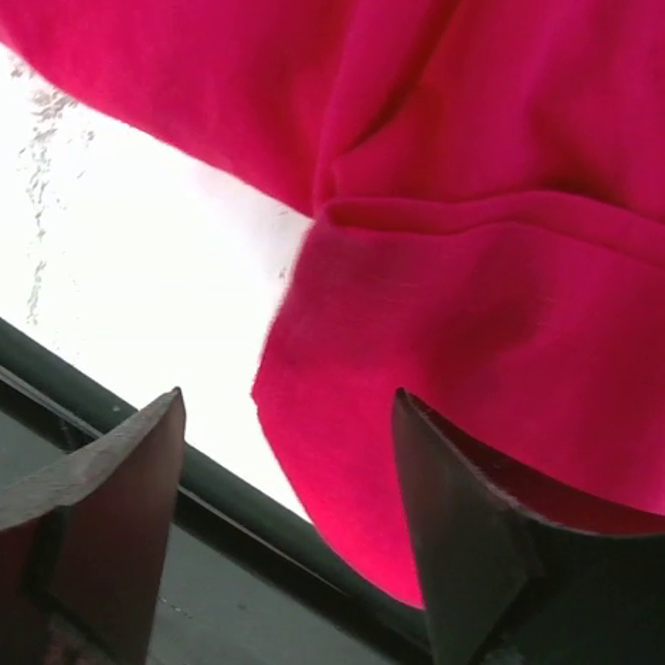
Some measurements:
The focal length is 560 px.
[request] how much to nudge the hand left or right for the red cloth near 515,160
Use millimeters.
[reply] right 59 mm
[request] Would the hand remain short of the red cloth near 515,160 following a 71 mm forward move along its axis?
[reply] no
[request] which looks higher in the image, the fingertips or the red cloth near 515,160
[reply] the red cloth near 515,160
